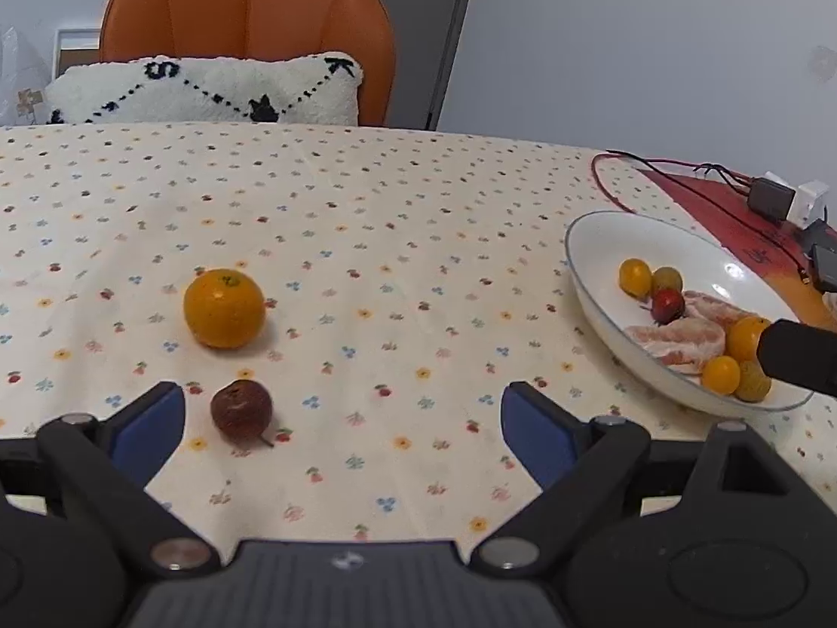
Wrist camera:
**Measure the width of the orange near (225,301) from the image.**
3.9 cm.

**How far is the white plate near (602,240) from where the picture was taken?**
37.6 cm.

